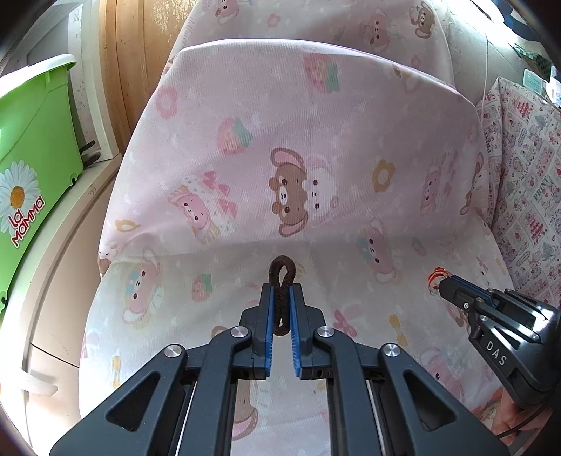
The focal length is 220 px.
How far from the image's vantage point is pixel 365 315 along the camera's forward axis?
0.600 ft

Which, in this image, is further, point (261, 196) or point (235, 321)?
point (261, 196)

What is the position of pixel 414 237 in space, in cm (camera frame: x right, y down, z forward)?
(18.5, 0.5, 25.2)

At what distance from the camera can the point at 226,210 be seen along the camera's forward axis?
0.708 feet

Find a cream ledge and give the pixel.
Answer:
(28, 290)

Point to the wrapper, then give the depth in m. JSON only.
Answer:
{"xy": [434, 275], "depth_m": 0.212}

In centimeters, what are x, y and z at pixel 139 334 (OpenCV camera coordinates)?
(-13.1, 9.4, 15.5)

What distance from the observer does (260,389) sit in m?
0.136

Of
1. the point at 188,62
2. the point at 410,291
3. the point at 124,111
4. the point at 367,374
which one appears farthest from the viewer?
the point at 124,111

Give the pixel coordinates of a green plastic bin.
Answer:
(25, 168)

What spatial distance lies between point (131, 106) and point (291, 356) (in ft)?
2.210

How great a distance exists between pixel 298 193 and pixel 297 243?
0.197ft

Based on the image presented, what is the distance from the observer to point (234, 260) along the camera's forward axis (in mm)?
220

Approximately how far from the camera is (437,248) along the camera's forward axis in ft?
0.798

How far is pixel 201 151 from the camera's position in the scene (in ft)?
0.490

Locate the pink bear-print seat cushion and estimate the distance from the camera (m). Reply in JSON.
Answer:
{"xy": [175, 302], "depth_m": 0.184}

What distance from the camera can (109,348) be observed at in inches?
5.42

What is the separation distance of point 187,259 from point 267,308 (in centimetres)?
15.2

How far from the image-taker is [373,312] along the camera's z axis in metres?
0.185

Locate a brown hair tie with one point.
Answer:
(280, 277)

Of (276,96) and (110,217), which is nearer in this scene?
(276,96)

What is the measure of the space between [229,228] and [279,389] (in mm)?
165
